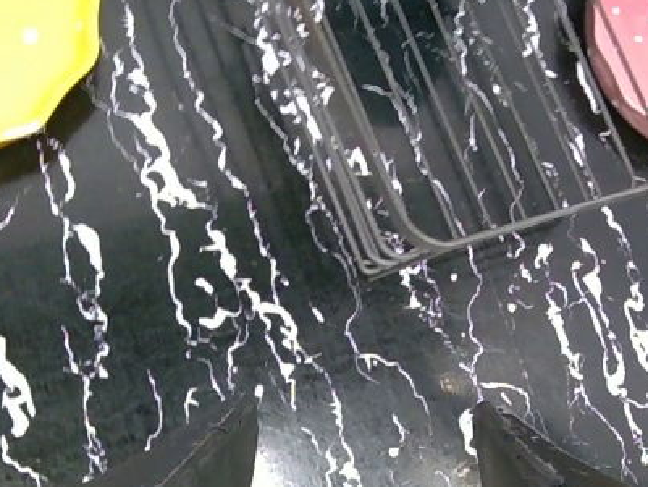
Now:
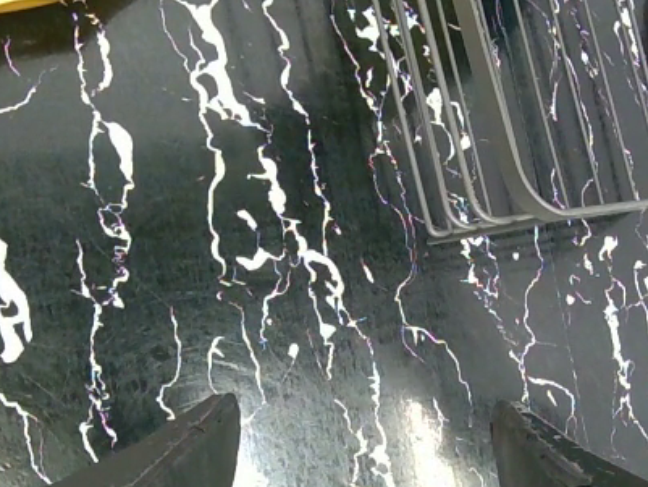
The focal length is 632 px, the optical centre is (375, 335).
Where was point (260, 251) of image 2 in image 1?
[219, 311]
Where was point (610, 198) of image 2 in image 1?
[536, 210]
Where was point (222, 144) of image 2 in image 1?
[174, 227]
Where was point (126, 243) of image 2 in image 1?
[104, 322]
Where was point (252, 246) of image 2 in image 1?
[212, 308]
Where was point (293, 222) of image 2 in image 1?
[245, 281]
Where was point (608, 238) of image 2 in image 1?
[542, 246]
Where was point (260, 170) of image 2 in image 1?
[210, 243]
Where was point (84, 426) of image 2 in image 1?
[87, 479]
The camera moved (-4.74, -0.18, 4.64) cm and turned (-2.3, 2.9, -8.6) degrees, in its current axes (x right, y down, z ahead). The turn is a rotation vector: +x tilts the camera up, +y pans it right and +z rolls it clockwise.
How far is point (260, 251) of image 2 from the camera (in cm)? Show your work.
Same point in image 1: (219, 311)
Lens distortion: small
With the camera's turn undone = (219, 311) rotated by (2.3, -2.9, 8.6) degrees = (192, 259)
Parallax in x = 192 − 260 = -68 px
Pixels from centre = 192 − 375 = -183 px
Depth = (focal length × move right − pixels from centre × move ahead) ÷ parallax = (632 × (-4.74) − (-183) × 4.64) ÷ (-68) = (-2995.68 − (-849.12)) ÷ (-68) = -2146.56 ÷ (-68) = 31.6 cm
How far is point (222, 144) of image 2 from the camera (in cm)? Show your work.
Same point in image 1: (174, 227)
Lens distortion: small
With the camera's turn undone = (174, 227) rotated by (2.3, -2.9, 8.6) degrees = (157, 167)
Parallax in x = 157 − 222 = -65 px
Pixels from centre = 157 − 375 = -218 px
Depth = (focal length × move right − pixels from centre × move ahead) ÷ parallax = (632 × (-4.74) − (-218) × 4.64) ÷ (-65) = (-2995.68 − (-1011.52)) ÷ (-65) = -1984.16 ÷ (-65) = 30.5 cm
